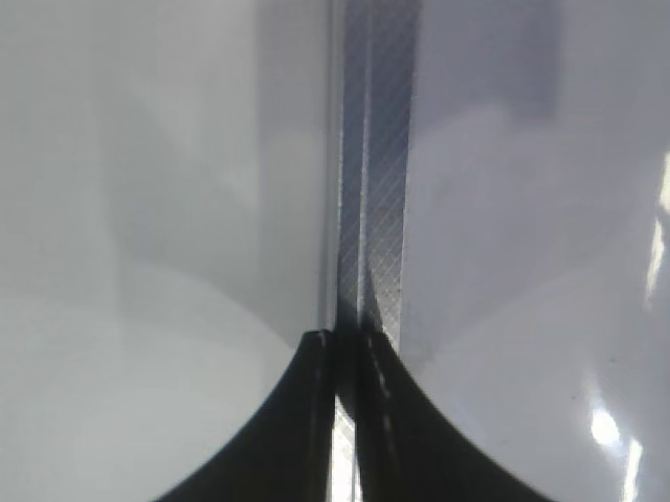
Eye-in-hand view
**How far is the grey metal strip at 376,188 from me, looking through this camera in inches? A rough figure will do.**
Roughly 4 inches from the viewpoint.

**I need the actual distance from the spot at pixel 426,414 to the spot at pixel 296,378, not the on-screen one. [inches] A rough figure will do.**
Just about 1 inch.

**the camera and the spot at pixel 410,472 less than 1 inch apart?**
no

